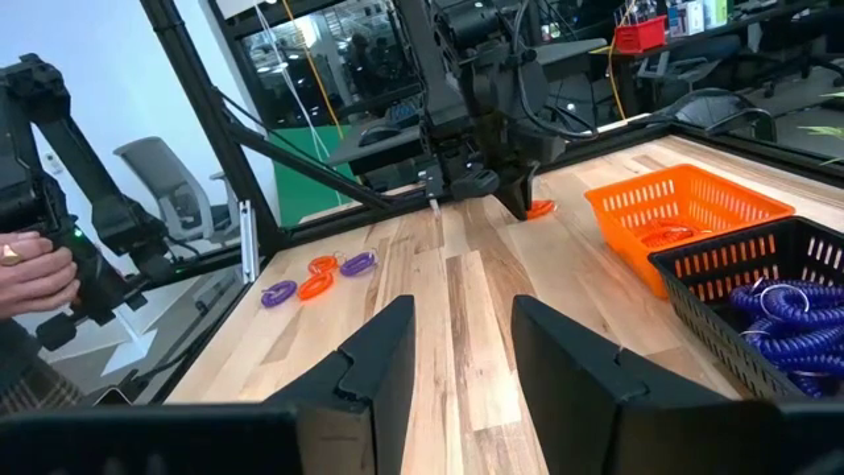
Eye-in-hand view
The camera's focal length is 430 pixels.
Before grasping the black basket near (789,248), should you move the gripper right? yes
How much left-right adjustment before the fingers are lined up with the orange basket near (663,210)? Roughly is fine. 24 centimeters right
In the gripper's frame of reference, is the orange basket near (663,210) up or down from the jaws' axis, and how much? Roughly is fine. 7 centimeters down
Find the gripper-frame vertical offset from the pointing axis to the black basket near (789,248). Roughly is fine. 6 centimeters down
